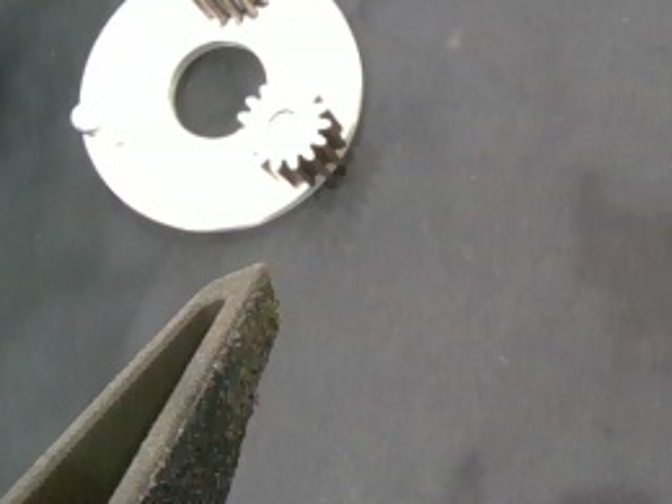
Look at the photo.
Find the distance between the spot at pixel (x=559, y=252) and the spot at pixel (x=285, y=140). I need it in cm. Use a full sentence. Taking depth into account, the spot at pixel (x=559, y=252) and the spot at pixel (x=285, y=140) are 12.9 centimeters apart.
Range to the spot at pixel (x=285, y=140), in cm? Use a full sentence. The photo places the spot at pixel (x=285, y=140) at a depth of 38.2 centimeters.
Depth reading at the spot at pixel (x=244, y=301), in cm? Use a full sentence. Looking through the camera, the spot at pixel (x=244, y=301) is about 11.7 centimeters away.
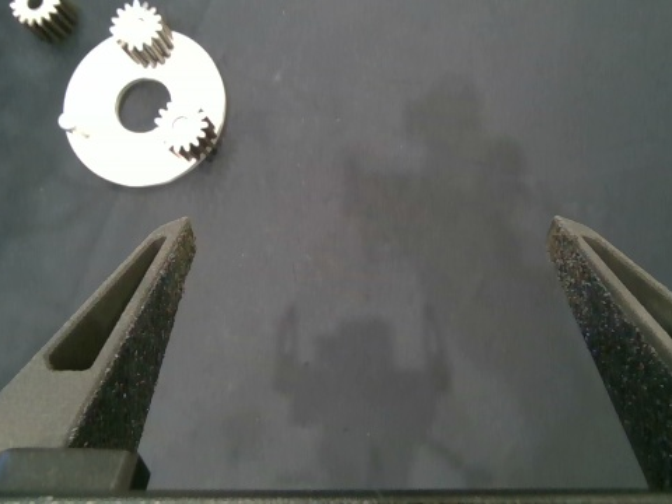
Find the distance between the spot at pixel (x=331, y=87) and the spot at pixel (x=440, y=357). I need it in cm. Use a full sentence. Taking depth into account, the spot at pixel (x=331, y=87) and the spot at pixel (x=440, y=357) are 23.4 centimeters apart.
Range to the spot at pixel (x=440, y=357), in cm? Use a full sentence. The photo places the spot at pixel (x=440, y=357) at a depth of 34.5 centimeters.
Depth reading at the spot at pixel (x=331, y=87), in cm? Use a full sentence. Looking through the camera, the spot at pixel (x=331, y=87) is about 37.7 centimeters away.
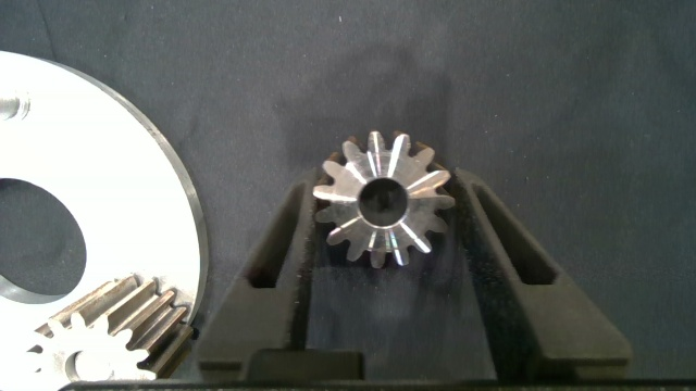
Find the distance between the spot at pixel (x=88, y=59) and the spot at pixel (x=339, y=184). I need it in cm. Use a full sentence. Taking depth into account, the spot at pixel (x=88, y=59) and the spot at pixel (x=339, y=184) are 10.1 centimeters apart.
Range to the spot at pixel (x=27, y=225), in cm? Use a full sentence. The photo places the spot at pixel (x=27, y=225) at a depth of 13.7 centimeters.
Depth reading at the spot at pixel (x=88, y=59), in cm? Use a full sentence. Looking through the camera, the spot at pixel (x=88, y=59) is about 12.4 centimeters away.
